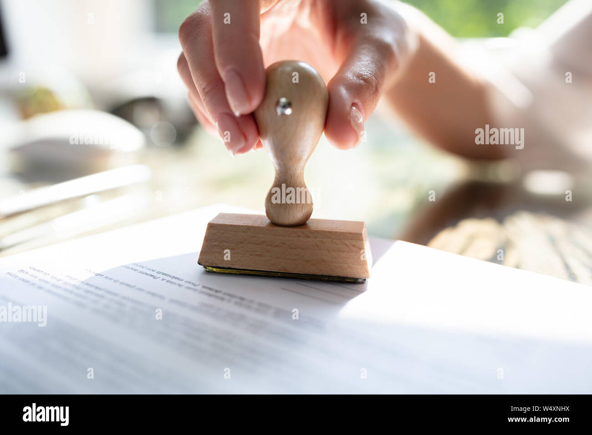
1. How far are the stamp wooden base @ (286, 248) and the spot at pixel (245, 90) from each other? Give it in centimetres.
~6.3 cm.
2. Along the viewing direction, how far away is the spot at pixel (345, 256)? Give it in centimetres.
~23.8 cm.
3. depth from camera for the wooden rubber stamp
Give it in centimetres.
~24.5 cm.
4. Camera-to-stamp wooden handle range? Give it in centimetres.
~22.9 cm.
